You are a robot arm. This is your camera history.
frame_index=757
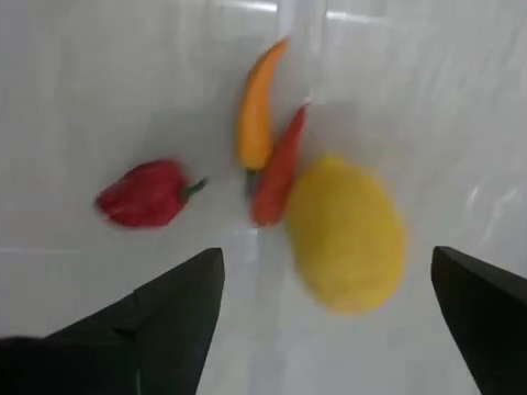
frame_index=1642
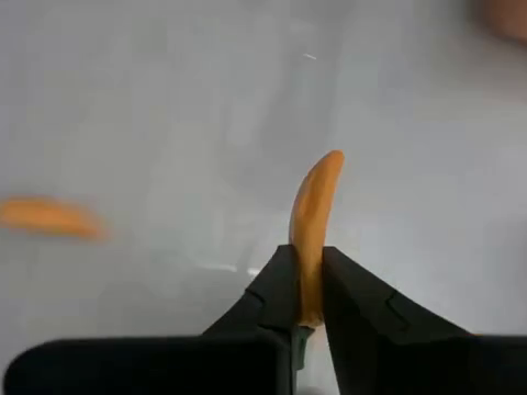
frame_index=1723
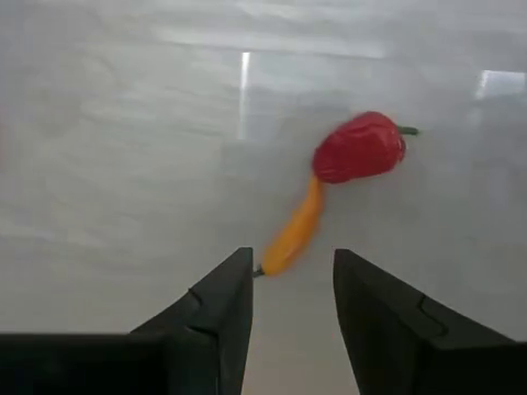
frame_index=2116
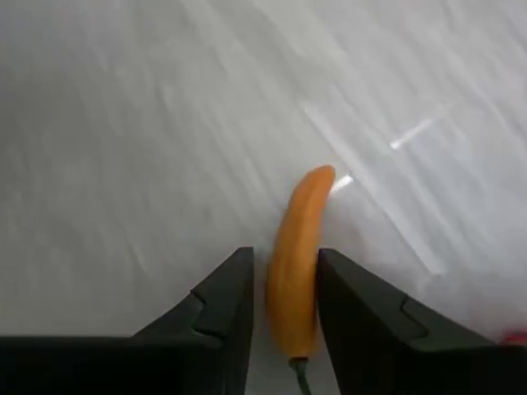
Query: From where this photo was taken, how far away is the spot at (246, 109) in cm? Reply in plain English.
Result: The distance from the camera to the spot at (246, 109) is 11.4 cm.
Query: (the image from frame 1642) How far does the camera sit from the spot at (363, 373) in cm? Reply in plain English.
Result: The distance from the camera to the spot at (363, 373) is 6.4 cm.
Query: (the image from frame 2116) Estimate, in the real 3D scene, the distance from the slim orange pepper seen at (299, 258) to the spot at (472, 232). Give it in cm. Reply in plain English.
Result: The segment joining the slim orange pepper seen at (299, 258) and the spot at (472, 232) has a length of 4.8 cm.
